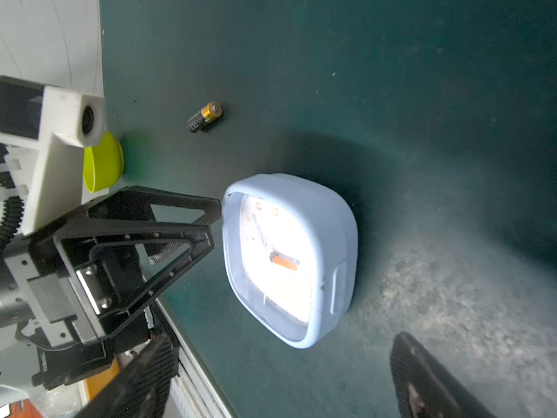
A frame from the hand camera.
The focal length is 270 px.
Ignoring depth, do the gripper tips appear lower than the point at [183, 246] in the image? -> yes
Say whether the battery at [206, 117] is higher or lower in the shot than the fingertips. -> higher
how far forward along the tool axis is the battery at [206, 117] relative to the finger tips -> 20.0 cm
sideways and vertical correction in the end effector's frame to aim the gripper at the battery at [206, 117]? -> 6.6 cm to the left and 3.5 cm up
